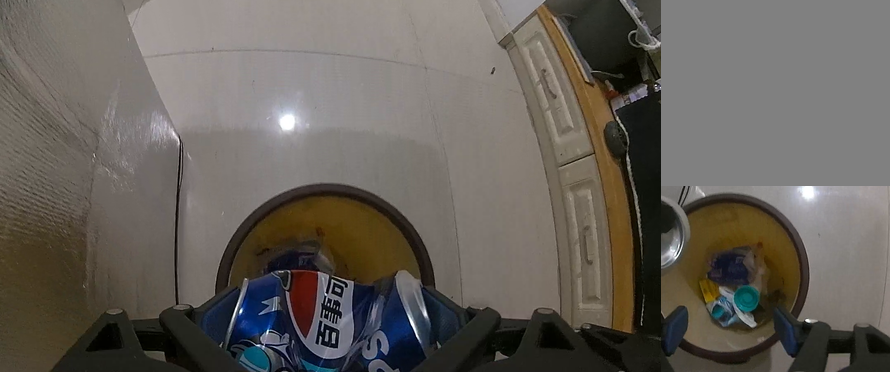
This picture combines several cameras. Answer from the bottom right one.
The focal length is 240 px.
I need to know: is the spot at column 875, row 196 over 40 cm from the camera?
Yes
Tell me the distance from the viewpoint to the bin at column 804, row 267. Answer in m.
0.326
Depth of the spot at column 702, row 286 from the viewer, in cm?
52.2
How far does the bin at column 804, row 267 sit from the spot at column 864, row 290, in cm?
32.8
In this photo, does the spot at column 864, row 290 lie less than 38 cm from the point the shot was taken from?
No
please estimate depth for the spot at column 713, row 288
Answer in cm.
51.9
